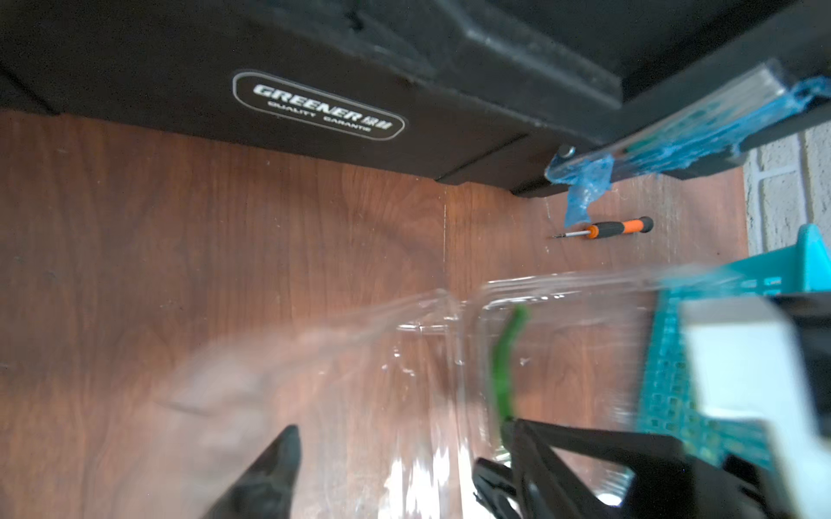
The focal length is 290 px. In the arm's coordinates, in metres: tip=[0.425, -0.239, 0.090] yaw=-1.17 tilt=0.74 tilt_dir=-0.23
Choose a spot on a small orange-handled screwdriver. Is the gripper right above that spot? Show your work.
Small orange-handled screwdriver: at (601, 229)
Where the gripper would land: (349, 375)
Error right in the picture ≈ 0.227 m
Error up in the picture ≈ 0.094 m
Picture right, in the arm's axes = (cos(yaw), sin(yaw)) = (cos(-1.17), sin(-1.17)) = (0.390, -0.921)
Picture up, in the arm's axes = (-sin(yaw), cos(yaw)) = (0.921, 0.390)
Move = error right × picture right + error up × picture up = 0.227 × (0.390, -0.921) + 0.094 × (0.921, 0.390) = (0.175, -0.172) m
Target = tip + move = (0.425, -0.239) + (0.175, -0.172) = (0.600, -0.411) m
Distance to move = √(0.175² + (-0.172)²) = 0.245 m
Lined up (within 0.02 m)? 0.245 ≥ 0.02, so no
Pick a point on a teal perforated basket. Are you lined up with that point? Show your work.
Teal perforated basket: at (665, 401)
Where the gripper would land: (349, 375)
Error right in the picture ≈ 0.282 m
Error up in the picture ≈ -0.050 m
Picture right, in the arm's axes = (cos(yaw), sin(yaw)) = (cos(-1.17), sin(-1.17)) = (0.390, -0.921)
Picture up, in the arm's axes = (-sin(yaw), cos(yaw)) = (0.921, 0.390)
Move = error right × picture right + error up × picture up = 0.282 × (0.390, -0.921) + (-0.050) × (0.921, 0.390) = (0.064, -0.279) m
Target = tip + move = (0.425, -0.239) + (0.064, -0.279) = (0.489, -0.518) m
Distance to move = √(0.064² + (-0.279)²) = 0.286 m
Lined up (within 0.02 m)? 0.286 ≥ 0.02, so no
